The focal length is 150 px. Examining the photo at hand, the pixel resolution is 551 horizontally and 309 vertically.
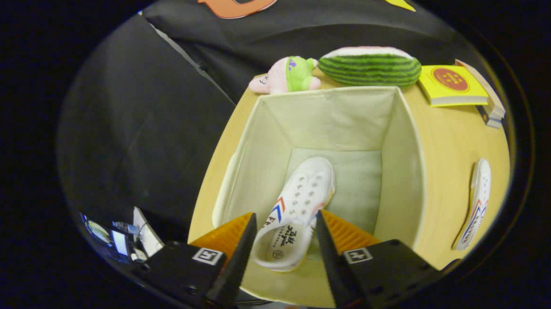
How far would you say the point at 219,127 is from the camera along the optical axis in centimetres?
88.4

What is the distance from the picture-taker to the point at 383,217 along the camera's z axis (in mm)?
174

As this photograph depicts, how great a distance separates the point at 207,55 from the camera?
22.78 inches

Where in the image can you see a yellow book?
[452, 83]

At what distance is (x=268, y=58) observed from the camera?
1.851ft

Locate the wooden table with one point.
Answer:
[455, 136]

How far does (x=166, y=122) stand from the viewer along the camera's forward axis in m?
0.627

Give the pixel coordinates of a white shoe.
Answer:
(303, 188)

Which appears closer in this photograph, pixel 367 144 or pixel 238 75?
pixel 367 144

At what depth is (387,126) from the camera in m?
0.190

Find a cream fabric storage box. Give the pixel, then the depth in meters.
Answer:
(406,169), 0.123 meters

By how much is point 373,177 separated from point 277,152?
7.51 inches

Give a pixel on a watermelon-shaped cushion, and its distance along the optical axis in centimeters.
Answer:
(370, 67), 24.5 centimeters

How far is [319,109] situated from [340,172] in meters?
0.146

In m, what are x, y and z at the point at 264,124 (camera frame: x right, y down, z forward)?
(-0.018, -0.054, 0.240)

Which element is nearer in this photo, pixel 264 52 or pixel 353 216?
pixel 353 216

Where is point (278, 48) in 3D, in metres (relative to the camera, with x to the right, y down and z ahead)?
(0.003, -0.514, 0.499)

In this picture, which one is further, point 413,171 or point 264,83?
point 264,83

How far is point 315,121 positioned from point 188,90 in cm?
75.8

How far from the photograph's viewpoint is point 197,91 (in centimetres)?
70.9

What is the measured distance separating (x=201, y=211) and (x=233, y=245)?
40.2 centimetres

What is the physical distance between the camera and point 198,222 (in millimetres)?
392
